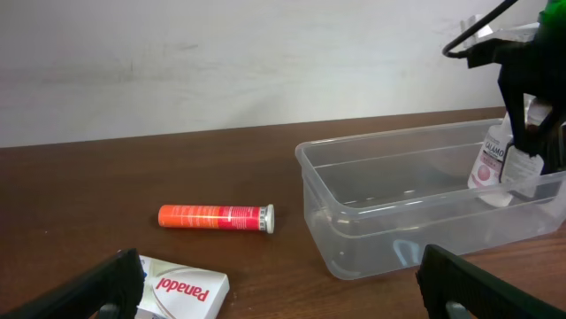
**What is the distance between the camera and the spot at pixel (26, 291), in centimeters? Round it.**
28

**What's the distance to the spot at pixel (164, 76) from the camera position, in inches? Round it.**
22

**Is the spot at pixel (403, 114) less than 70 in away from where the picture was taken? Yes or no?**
yes

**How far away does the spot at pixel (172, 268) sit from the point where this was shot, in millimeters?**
269

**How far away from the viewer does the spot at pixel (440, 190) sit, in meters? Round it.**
0.42

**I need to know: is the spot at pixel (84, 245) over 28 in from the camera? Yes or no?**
no

